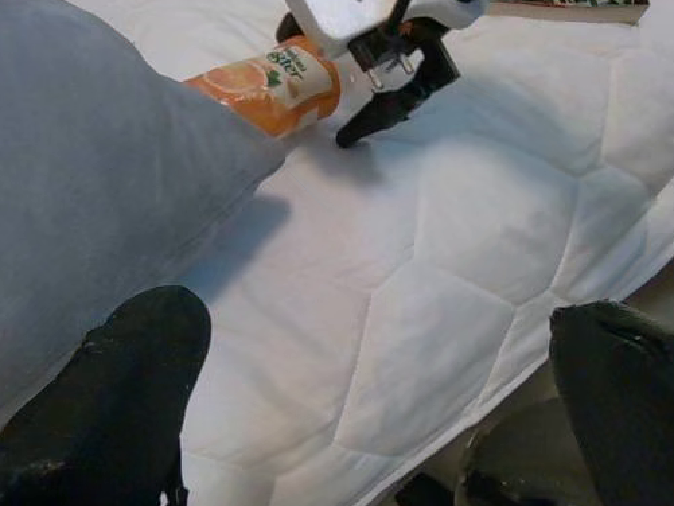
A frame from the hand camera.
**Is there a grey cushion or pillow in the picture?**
Yes, there is a grey one on the left.

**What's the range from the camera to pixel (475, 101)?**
15.1 in.

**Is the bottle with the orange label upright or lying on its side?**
lying on its side

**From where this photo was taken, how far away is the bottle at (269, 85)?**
11.8 in.

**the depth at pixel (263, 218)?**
12.4 in.

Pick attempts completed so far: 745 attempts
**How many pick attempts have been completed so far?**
745 attempts

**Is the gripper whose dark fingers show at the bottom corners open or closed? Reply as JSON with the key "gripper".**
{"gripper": "open"}

